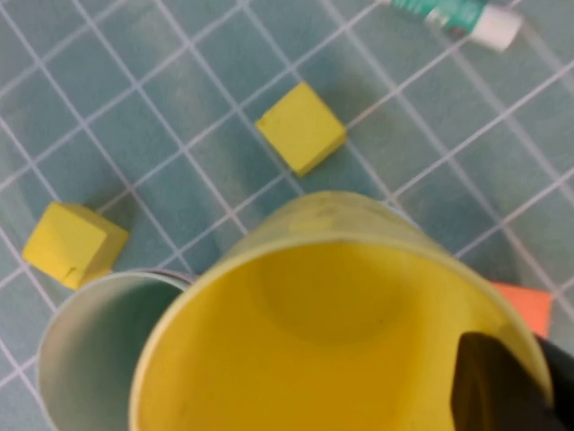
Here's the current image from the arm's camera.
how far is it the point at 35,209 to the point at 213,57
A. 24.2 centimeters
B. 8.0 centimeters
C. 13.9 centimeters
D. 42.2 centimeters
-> C
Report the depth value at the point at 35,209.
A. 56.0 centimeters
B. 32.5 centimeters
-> B
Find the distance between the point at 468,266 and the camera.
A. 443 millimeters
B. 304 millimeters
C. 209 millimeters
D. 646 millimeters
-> B
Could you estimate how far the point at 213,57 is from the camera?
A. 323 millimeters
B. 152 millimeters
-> A
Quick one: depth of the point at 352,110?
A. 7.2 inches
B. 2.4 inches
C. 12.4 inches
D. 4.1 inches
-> C
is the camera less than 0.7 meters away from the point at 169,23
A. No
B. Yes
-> B
